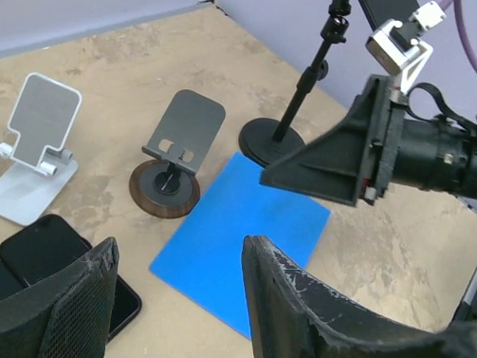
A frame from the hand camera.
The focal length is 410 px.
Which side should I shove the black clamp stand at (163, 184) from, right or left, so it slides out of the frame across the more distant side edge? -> left
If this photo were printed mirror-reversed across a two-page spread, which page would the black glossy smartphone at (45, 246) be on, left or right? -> right
